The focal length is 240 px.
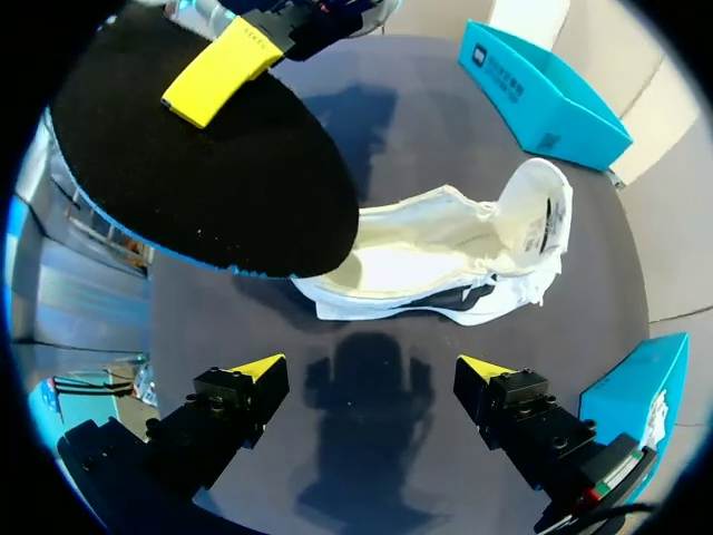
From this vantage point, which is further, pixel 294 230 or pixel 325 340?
pixel 325 340

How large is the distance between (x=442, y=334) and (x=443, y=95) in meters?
0.428

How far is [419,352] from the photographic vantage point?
9.18 inches

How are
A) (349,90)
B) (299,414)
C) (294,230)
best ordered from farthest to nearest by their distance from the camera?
(349,90), (299,414), (294,230)

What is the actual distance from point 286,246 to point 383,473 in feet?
0.881

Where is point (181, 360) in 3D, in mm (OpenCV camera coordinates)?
(-257, 116, 222)

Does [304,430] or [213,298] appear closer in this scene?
[304,430]

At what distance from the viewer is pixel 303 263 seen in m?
0.085

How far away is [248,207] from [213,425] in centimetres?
6.8

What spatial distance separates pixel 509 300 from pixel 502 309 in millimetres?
15

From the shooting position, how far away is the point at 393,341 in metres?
0.236

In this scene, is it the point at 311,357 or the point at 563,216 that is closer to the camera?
the point at 563,216

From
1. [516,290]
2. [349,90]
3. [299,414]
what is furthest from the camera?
[349,90]

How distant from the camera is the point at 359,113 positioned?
0.320m

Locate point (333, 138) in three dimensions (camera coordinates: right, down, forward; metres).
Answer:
(-0.057, -0.201, 0.304)

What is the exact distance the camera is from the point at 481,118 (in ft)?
1.065

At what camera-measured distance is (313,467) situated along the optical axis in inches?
7.76

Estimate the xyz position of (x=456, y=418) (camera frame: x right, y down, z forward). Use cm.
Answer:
(9.4, 16.1, 21.4)

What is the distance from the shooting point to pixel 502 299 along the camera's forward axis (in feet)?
0.652

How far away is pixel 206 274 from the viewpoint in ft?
0.825

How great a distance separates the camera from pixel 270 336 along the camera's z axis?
0.235m

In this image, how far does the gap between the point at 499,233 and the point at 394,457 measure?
0.254 metres

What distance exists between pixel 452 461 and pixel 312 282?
0.849 feet
